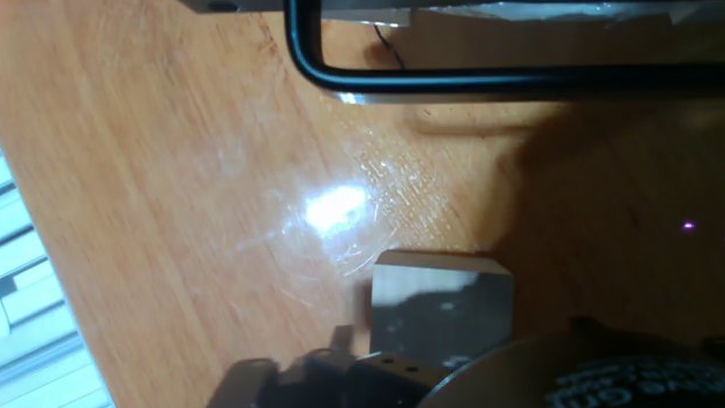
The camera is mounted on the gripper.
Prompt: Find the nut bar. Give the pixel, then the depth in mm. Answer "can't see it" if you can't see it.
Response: can't see it

Prompt: Which is farther from the spot the photo was taken from, the cube or the spot at (199,227)? Answer "can't see it" if you can't see it.
Response: The spot at (199,227).

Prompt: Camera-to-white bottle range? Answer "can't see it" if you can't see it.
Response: can't see it

